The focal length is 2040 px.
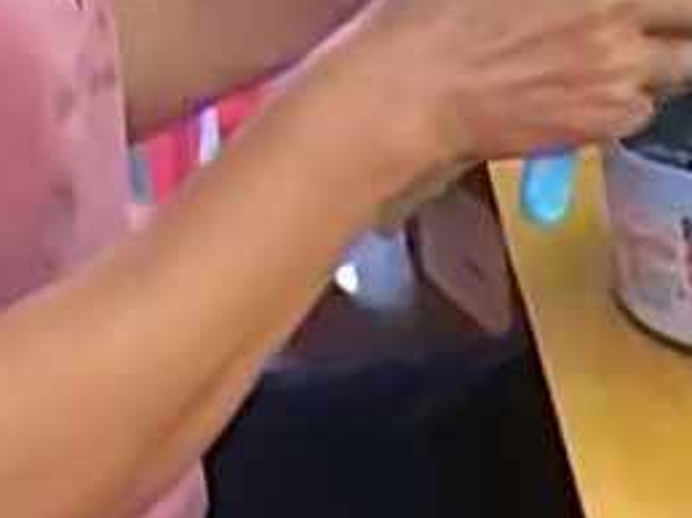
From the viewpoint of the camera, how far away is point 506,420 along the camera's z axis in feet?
3.253

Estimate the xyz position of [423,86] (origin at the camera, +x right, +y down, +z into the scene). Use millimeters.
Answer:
(26, -58, 686)

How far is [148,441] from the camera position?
0.595 m

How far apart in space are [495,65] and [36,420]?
0.676ft

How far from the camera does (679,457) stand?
0.817m

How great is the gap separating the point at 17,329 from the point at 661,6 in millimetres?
256

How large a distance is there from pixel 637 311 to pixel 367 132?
0.702 feet

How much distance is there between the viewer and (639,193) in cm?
83.0

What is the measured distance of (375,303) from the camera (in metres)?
2.997

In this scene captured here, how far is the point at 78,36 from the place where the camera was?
34.32 inches

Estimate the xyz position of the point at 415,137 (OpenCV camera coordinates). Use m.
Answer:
(0.023, -0.041, 0.686)

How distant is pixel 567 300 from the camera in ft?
2.896

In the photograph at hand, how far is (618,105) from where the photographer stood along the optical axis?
2.395 ft

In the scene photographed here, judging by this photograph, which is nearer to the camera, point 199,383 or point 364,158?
point 199,383

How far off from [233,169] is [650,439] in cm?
24.6

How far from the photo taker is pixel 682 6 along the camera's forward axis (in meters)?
0.726

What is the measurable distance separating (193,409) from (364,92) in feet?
0.433

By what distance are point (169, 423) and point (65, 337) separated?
0.146 feet

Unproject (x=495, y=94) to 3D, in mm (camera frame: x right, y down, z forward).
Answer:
(51, -56, 699)
